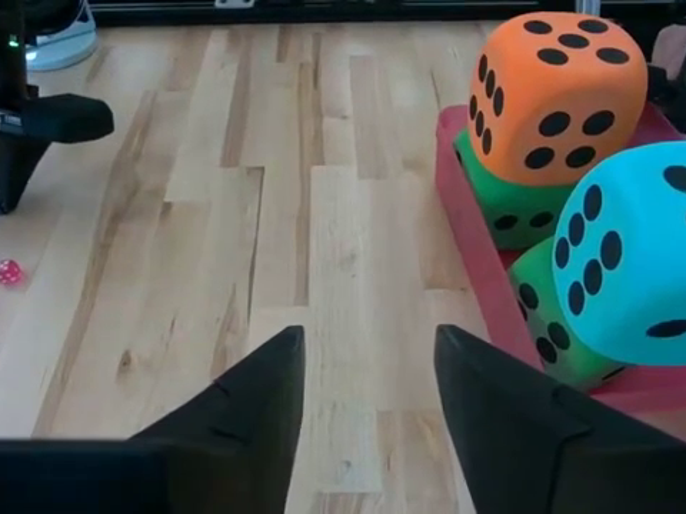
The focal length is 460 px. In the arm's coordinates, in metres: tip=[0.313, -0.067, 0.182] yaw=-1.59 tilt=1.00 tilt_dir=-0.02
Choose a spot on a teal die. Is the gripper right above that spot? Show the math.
Teal die: pixel (663, 250)
Where the gripper would land: (350, 502)
Gap right in the image ~ 0.118 m
Gap up in the image ~ 0.060 m
Image right, in the arm's axes = (cos(yaw), sin(yaw)) = (cos(-1.59), sin(-1.59)) = (-0.019, -1.000)
Image up, in the arm's axes = (-sin(yaw), cos(yaw)) = (1.000, -0.019)
Move = gap right * image right + gap up * image up = 0.118 * (-0.019, -1.000) + 0.060 * (1.000, -0.019) = (0.058, -0.119) m
Target = tip + move = (0.313, -0.067) + (0.058, -0.119) = (0.371, -0.186) m
Distance to move = sqrt(0.058**2 + (-0.119)**2) = 0.132 m
Lined up (within 0.02 m)? 0.132 >= 0.02, so no
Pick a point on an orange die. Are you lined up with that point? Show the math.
Orange die: pixel (555, 93)
Where the gripper would land: (350, 502)
Gap right in the image ~ 0.111 m
Gap up in the image ~ 0.172 m
Image right, in the arm's axes = (cos(yaw), sin(yaw)) = (cos(-1.59), sin(-1.59)) = (-0.019, -1.000)
Image up, in the arm's axes = (-sin(yaw), cos(yaw)) = (1.000, -0.019)
Move = gap right * image right + gap up * image up = 0.111 * (-0.019, -1.000) + 0.172 * (1.000, -0.019) = (0.170, -0.114) m
Target = tip + move = (0.313, -0.067) + (0.170, -0.114) = (0.483, -0.181) m
Distance to move = sqrt(0.170**2 + (-0.114)**2) = 0.205 m
Lined up (within 0.02 m)? 0.205 >= 0.02, so no
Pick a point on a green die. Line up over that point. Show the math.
Green die: pixel (515, 200)
Where the gripper would land: (350, 502)
Gap right in the image ~ 0.117 m
Gap up in the image ~ 0.177 m
Image right, in the arm's axes = (cos(yaw), sin(yaw)) = (cos(-1.59), sin(-1.59)) = (-0.019, -1.000)
Image up, in the arm's axes = (-sin(yaw), cos(yaw)) = (1.000, -0.019)
Move = gap right * image right + gap up * image up = 0.117 * (-0.019, -1.000) + 0.177 * (1.000, -0.019) = (0.175, -0.120) m
Target = tip + move = (0.313, -0.067) + (0.175, -0.120) = (0.488, -0.187) m
Distance to move = sqrt(0.175**2 + (-0.120)**2) = 0.212 m
Lined up before the move (within 0.02 m)? 0.212 >= 0.02, so no
